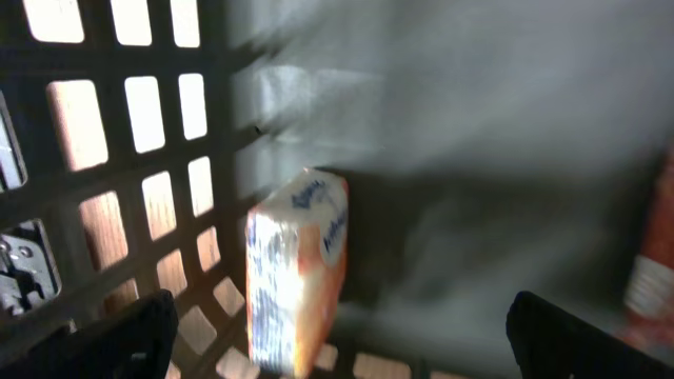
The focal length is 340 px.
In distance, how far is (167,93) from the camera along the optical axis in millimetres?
130

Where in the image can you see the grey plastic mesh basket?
(138,212)

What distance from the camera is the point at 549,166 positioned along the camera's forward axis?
5.30 inches

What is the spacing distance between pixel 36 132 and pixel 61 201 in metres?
0.02

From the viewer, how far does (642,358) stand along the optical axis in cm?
6.1

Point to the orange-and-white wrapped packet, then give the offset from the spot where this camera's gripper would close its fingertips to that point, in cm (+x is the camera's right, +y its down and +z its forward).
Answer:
(296, 267), offset (-1.4, -0.7, 2.3)

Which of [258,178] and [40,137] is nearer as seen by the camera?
[40,137]

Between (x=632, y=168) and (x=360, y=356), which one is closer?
(x=632, y=168)

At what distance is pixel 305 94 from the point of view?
151 millimetres

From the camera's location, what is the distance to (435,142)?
0.470 feet

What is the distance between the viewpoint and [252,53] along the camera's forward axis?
150 millimetres

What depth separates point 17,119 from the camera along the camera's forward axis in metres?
0.09

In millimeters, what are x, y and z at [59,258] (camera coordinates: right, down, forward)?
(-84, 21, 102)

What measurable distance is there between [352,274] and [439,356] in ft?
0.20

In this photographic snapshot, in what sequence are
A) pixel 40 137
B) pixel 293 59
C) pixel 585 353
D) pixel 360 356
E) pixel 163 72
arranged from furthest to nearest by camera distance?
1. pixel 360 356
2. pixel 293 59
3. pixel 163 72
4. pixel 40 137
5. pixel 585 353

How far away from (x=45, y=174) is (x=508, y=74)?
155mm

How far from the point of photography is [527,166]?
137mm

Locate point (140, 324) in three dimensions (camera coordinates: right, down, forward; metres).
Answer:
(-0.048, 0.033, 0.082)

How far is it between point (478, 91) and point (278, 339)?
12.4cm
